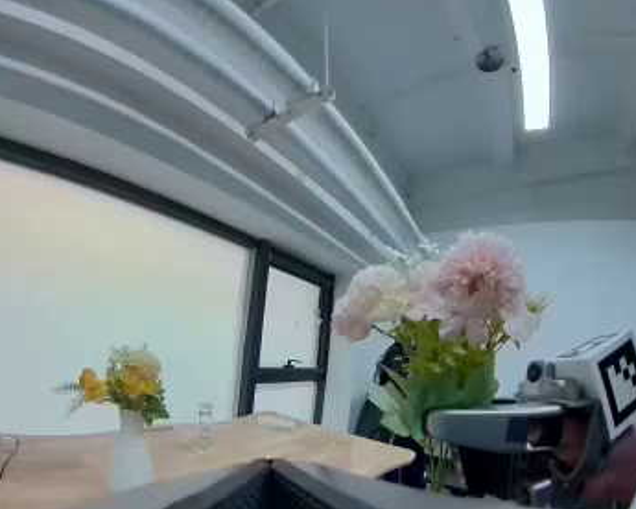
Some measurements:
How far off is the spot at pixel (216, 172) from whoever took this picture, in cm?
115
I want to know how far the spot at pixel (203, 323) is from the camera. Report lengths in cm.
132
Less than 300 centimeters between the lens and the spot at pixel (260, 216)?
Yes
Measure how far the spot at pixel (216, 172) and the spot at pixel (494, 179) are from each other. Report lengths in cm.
288
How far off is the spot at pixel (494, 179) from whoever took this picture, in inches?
112
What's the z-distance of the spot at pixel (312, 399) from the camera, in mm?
1959
